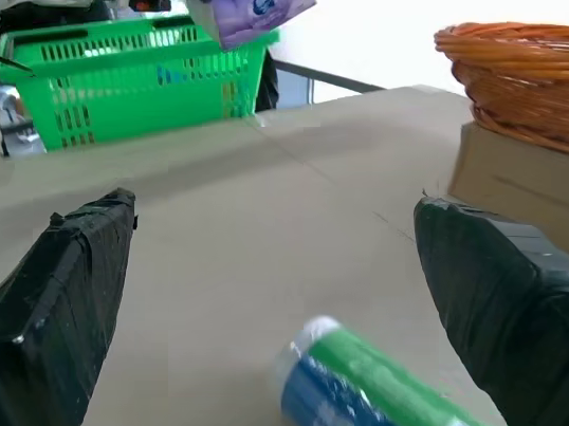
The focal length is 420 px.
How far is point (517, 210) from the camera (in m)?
0.35
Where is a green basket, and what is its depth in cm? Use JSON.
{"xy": [120, 79], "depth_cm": 58.4}
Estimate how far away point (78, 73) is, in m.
0.55
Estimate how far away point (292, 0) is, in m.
0.44
